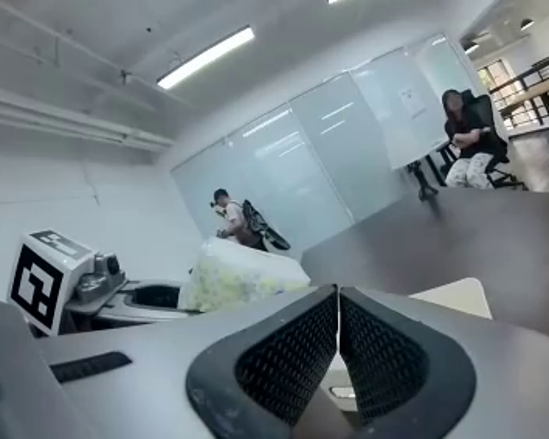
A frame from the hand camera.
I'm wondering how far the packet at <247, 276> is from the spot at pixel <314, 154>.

3.20 metres.

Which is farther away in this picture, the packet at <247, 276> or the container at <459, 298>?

The container.

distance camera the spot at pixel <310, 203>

3.33 metres.

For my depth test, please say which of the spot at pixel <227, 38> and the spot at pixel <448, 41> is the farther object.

The spot at pixel <448, 41>.

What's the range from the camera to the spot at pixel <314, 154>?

3.19 metres.

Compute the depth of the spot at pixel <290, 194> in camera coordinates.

3.36 metres.

